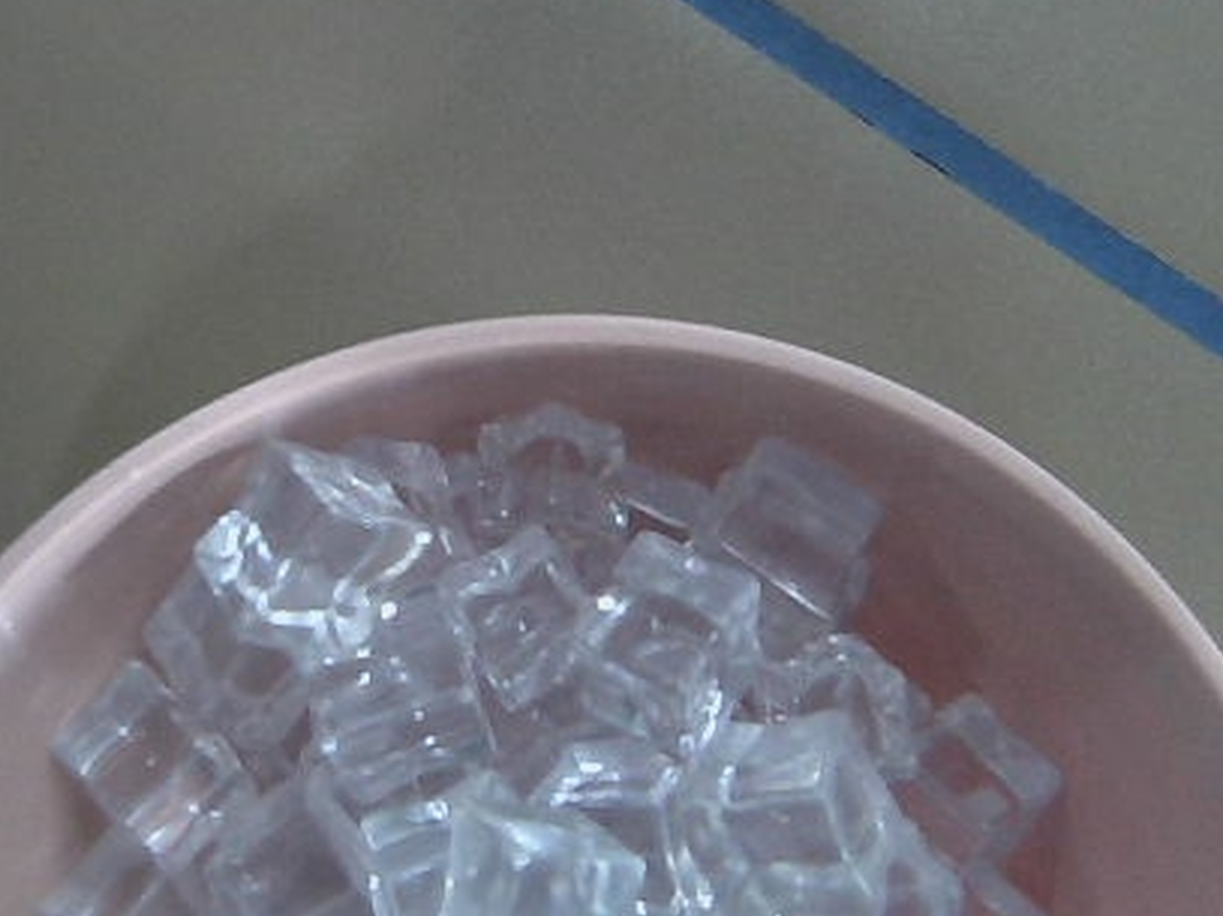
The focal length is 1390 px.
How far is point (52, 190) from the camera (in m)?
0.275
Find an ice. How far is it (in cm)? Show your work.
Pixel: (160, 776)
Endpoints: (90, 703), (216, 828)
Size in pixels = √((216 - 90)² + (828 - 703)²) = 177 px
True size ≈ 2.9 cm
Depth = focal length · true size / size in pixels = 1390 · 2.9 / 177 = 22.8 cm
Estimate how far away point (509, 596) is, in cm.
21.5
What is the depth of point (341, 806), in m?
0.214
